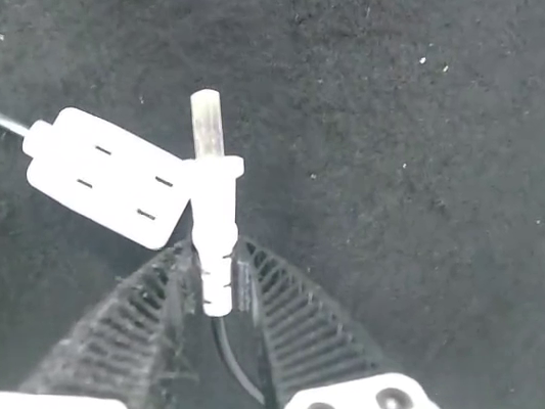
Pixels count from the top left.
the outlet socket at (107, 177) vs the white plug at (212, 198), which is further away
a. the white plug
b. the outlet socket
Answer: b
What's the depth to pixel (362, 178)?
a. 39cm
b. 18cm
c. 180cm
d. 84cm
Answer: b
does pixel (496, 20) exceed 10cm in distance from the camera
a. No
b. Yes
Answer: b
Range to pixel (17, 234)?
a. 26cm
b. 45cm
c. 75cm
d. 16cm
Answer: d
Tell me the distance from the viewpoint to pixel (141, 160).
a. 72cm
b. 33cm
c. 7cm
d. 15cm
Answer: d
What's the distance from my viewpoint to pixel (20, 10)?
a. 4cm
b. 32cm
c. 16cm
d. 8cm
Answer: c
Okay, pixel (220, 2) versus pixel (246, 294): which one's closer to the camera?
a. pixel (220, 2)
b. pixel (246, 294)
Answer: b
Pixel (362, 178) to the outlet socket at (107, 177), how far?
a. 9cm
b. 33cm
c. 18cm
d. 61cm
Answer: a
